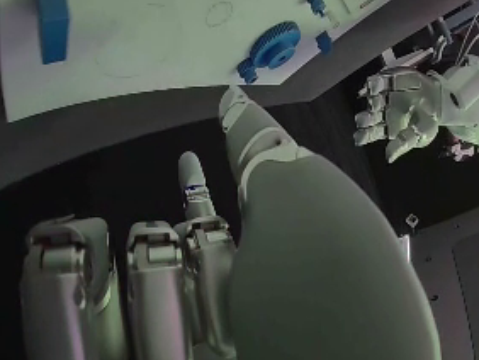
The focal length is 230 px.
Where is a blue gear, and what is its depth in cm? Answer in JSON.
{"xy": [277, 43], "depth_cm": 21.9}
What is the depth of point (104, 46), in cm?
11.6
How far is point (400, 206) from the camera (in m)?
2.91
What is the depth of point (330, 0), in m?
0.20
